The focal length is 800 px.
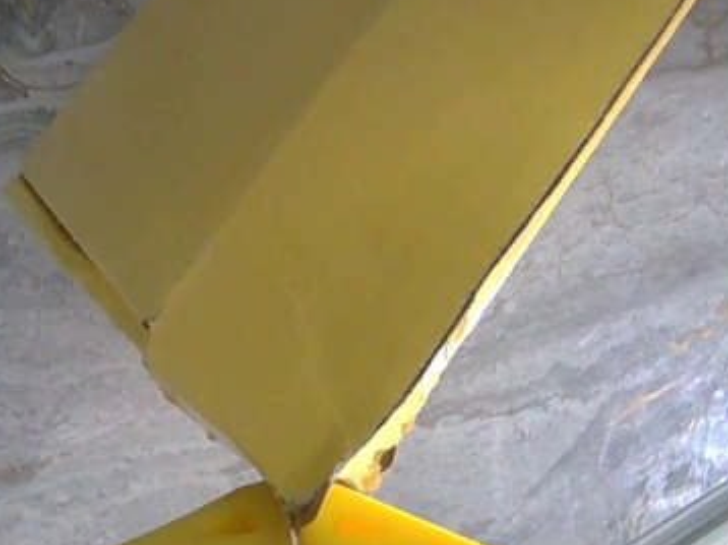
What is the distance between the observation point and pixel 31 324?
0.23 m

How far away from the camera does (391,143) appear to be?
0.08m

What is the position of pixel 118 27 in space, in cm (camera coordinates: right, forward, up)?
(-6.8, 21.2, 6.8)

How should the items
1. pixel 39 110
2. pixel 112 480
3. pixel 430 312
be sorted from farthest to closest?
pixel 112 480 → pixel 39 110 → pixel 430 312

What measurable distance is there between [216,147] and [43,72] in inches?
5.71

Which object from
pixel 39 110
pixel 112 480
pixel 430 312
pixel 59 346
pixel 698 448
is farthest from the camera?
pixel 698 448

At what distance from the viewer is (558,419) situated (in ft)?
1.08

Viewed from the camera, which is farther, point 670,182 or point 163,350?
point 670,182

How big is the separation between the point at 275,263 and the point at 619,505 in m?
0.32

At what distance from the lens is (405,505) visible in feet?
1.01

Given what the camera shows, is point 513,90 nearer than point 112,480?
Yes

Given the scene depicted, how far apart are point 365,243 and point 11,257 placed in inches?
6.71

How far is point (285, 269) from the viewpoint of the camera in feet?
0.26

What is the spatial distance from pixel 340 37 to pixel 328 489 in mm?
48

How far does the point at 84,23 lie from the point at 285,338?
0.16 metres

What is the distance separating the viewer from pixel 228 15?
0.10 m

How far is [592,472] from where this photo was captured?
0.35m

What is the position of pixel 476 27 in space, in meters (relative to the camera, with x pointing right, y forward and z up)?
(0.012, 0.084, 0.026)

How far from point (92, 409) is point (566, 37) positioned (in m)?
0.20

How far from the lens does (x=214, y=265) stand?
8.1 cm

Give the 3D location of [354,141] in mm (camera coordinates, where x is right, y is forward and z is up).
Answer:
(-1, 82, 14)

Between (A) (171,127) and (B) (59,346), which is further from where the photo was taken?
(B) (59,346)

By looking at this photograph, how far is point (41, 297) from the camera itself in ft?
0.74
